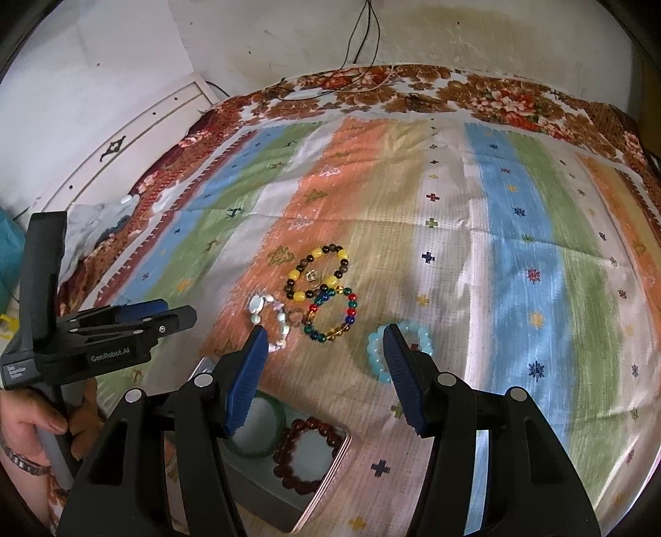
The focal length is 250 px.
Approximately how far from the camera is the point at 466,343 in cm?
21.6

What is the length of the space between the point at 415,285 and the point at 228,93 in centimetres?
133.2

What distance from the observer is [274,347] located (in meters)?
0.260

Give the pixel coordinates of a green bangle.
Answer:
(275,439)

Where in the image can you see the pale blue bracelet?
(378,355)

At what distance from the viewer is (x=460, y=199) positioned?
330mm

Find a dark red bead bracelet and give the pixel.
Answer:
(306, 455)

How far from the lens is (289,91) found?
2.747 ft

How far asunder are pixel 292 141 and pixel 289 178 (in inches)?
7.24

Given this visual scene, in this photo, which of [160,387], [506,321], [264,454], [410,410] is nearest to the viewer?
[410,410]

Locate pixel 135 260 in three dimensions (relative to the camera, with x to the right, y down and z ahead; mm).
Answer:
(-425, -23, 437)

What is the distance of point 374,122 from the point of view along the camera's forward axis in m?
0.554

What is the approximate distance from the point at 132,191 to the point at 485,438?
1.073m

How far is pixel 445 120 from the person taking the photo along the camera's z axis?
0.511m

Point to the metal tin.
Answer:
(331, 475)

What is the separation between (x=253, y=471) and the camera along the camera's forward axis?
0.580 feet

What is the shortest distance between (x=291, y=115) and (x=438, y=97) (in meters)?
0.479

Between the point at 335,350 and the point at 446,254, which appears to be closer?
the point at 335,350

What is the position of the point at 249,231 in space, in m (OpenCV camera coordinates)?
(-0.129, -0.063, 0.392)

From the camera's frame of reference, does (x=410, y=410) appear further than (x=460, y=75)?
No

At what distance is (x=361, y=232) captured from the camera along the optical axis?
1.109ft
